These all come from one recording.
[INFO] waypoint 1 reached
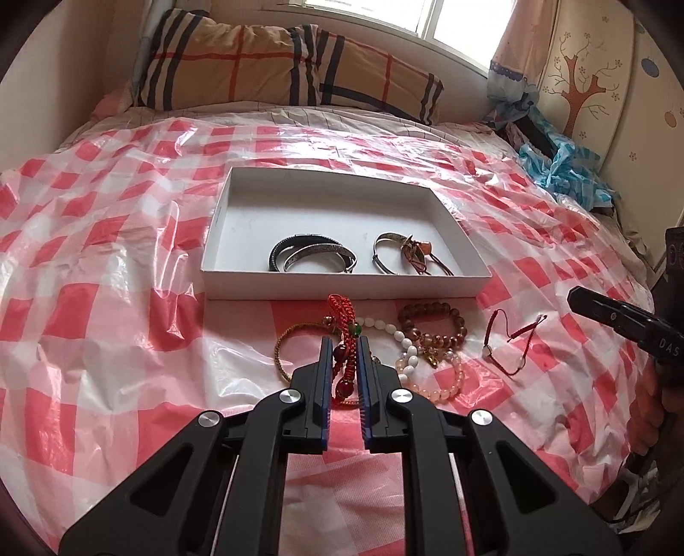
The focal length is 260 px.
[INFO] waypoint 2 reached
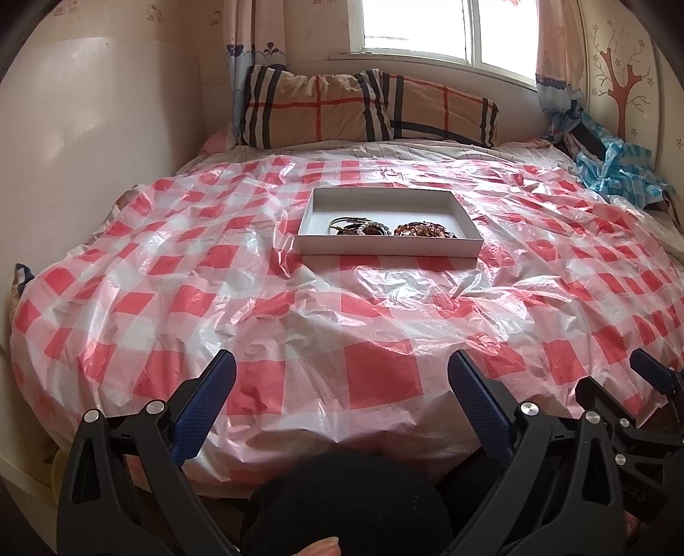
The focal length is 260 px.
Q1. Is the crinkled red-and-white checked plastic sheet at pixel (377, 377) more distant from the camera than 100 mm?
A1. yes

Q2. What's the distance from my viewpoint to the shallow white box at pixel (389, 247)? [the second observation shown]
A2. The depth of the shallow white box at pixel (389, 247) is 387 mm.

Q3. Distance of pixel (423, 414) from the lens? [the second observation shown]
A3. In camera coordinates, pixel (423, 414) has a depth of 164 mm.

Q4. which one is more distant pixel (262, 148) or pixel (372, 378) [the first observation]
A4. For pixel (262, 148) versus pixel (372, 378), the deeper object is pixel (262, 148).

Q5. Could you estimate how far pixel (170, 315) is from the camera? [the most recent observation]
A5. Relative to the camera, pixel (170, 315) sits at a depth of 267 mm.

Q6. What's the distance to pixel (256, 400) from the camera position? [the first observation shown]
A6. The scene depth at pixel (256, 400) is 149 mm.

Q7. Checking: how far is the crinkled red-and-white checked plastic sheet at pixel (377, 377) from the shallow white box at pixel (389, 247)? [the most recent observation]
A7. The distance from the crinkled red-and-white checked plastic sheet at pixel (377, 377) to the shallow white box at pixel (389, 247) is 231 mm.

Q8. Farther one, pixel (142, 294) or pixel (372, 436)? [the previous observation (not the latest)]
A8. When pixel (142, 294) and pixel (372, 436) are compared by camera distance, the farther is pixel (142, 294).

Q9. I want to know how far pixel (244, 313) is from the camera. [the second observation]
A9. From the lens, pixel (244, 313) is about 293 mm away.

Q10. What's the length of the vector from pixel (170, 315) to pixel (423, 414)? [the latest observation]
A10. Measured point to point, pixel (170, 315) and pixel (423, 414) are 287 mm apart.

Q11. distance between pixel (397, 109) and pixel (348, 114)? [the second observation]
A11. A string stretched from pixel (397, 109) to pixel (348, 114) would measure 226 mm.

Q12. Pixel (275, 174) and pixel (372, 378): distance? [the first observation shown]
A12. The real-world distance between pixel (275, 174) and pixel (372, 378) is approximately 302 mm.

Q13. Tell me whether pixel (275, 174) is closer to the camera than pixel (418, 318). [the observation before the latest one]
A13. no

